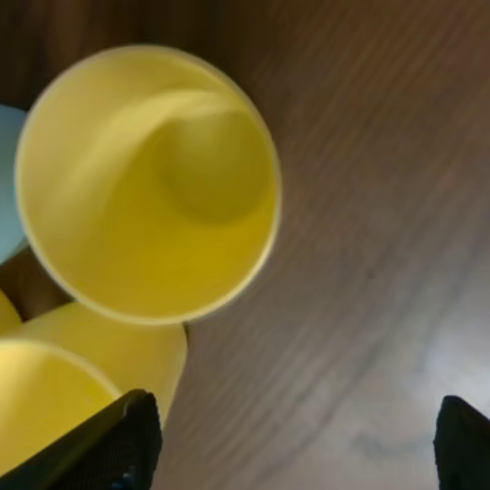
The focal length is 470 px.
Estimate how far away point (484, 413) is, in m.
0.227
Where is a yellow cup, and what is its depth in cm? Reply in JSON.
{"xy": [151, 189], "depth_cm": 19.6}
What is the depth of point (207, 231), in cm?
20.3
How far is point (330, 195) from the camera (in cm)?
20.5
